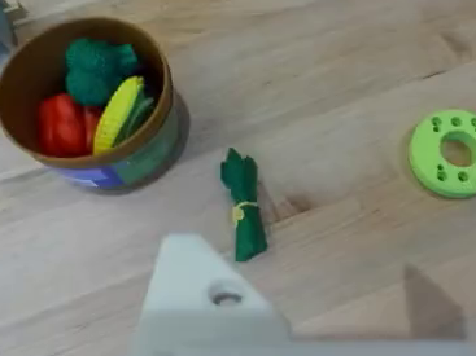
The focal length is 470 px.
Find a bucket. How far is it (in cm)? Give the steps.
Position in the image: (113, 171)
Opposite edges: (51, 28), (131, 188)
Apparent size = √((131 - 51)² + (188 - 28)²) = 179 px
True size ≈ 15.3 cm
Distance = focal length × true size / apparent size = 470 × 15.3 / 179 = 40.2 cm
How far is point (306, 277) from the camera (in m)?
0.422
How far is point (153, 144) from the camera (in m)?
0.399
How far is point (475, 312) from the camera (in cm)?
41.0
